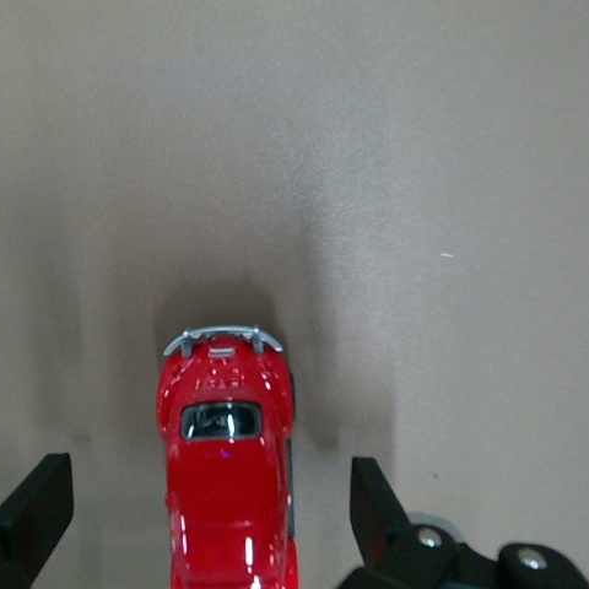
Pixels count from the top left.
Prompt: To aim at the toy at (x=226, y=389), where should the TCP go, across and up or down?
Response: Right by 0.2 inches, then up by 1.4 inches.

